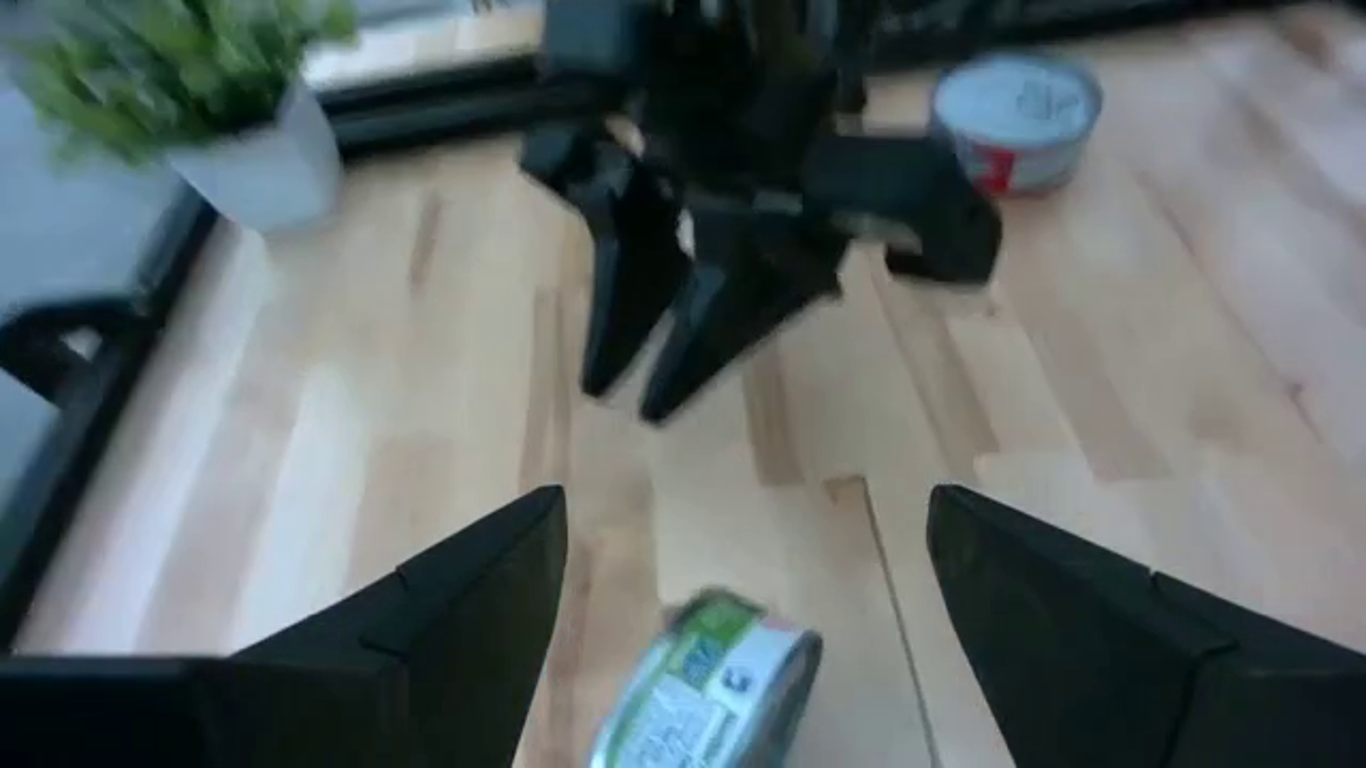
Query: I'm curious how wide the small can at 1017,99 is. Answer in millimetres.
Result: Looks like 78 mm.
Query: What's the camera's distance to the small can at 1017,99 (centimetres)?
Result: Roughly 36.1 cm from the viewpoint.
